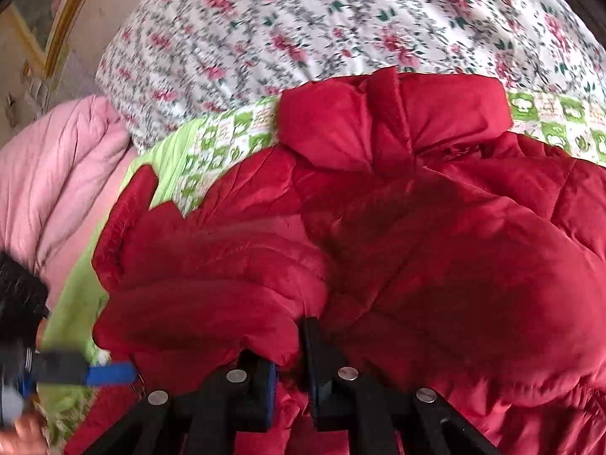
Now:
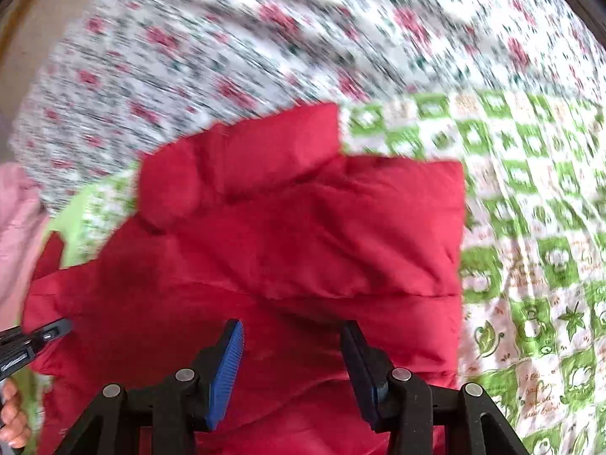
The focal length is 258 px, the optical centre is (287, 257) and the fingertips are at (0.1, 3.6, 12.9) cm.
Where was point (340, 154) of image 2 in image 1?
[509, 130]
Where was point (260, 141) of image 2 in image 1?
[442, 96]
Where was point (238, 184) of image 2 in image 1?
[421, 135]
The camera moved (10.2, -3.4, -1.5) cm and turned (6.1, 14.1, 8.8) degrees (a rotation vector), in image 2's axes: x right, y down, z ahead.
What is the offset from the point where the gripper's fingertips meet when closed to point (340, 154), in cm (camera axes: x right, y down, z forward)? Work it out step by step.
Match in image 1: (509, 130)
Lens distortion: too large to triangulate
Depth ≈ 23.2 cm
Right of the camera ≈ 5.1 cm
Down from the camera ≈ -10.0 cm
Offset = (right, down, depth) − fingertips = (5.1, -10.0, 23.2) − (0.1, 3.6, 12.9) = (5.0, -13.6, 10.3) cm
Between the fingers? no
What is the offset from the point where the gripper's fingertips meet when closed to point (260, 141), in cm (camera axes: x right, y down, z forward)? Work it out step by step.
Match in image 1: (442, 96)
Lens distortion: too large to triangulate
Depth ≈ 22.1 cm
Right of the camera ≈ -2.5 cm
Down from the camera ≈ -10.8 cm
Offset = (right, down, depth) − fingertips = (-2.5, -10.8, 22.1) − (0.1, 3.6, 12.9) = (-2.6, -14.4, 9.2) cm
Between the fingers? no
